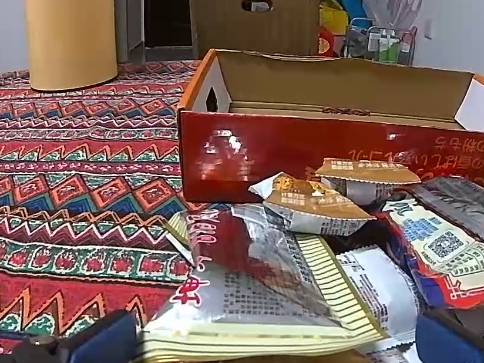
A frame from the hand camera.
Report the longest visible dimension of the brown-and-cream snack packet at x=308, y=207. Use m. -> 0.065 m
Looking at this photo, what's the depth of the red patterned cloth at x=30, y=225? Use m. -> 0.277 m
how far apart the cardboard box at x=255, y=117 and the red patterned cloth at x=30, y=225
Use m. -> 0.177 m
